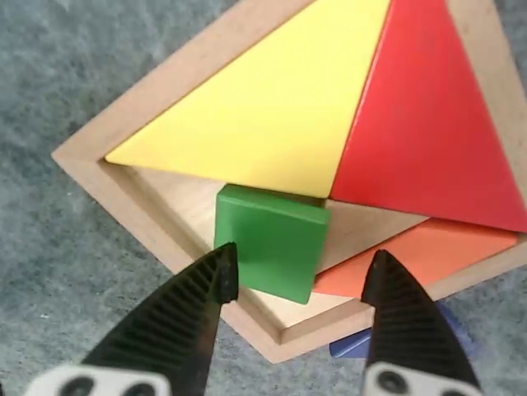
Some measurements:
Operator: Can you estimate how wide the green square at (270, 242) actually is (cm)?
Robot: roughly 3.7cm
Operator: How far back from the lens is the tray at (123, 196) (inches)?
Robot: About 4.9in from the camera.
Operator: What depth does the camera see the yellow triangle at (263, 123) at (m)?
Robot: Estimated at 0.112m.
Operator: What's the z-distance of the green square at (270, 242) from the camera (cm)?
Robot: About 12.7cm from the camera.
